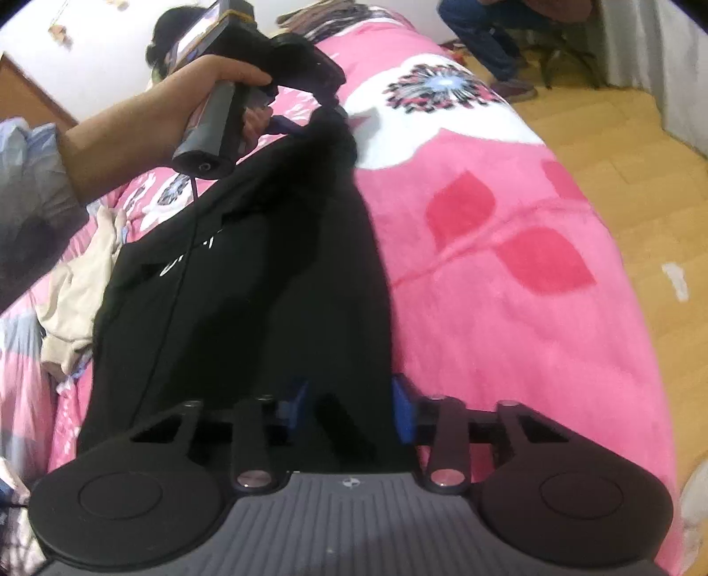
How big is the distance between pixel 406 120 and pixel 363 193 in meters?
0.090

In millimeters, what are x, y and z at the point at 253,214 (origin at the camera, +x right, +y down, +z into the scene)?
(-96, -86, 305)

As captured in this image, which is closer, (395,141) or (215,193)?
(395,141)

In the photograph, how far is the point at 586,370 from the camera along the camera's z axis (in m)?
0.110

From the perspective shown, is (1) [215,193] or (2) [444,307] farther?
(1) [215,193]

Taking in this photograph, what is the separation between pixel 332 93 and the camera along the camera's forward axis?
0.909 ft

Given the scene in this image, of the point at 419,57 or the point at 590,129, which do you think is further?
the point at 590,129

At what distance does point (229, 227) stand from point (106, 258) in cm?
37.0

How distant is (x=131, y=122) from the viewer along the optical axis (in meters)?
0.145

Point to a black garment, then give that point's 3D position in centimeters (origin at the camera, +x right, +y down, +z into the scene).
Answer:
(265, 265), at (-6.9, -2.9, 25.3)

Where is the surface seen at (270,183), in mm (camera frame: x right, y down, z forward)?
(-83, -120, 311)

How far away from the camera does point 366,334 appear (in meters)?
0.177

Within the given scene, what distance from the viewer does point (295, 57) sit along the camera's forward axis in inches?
8.38

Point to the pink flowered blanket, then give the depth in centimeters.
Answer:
[508,265], 15.1 centimeters

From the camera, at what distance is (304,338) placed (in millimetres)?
198

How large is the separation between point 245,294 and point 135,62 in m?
1.969

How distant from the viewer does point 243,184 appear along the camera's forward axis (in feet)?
1.127

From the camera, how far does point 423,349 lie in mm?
158

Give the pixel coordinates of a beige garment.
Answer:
[75, 283]

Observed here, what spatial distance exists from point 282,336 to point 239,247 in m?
0.123
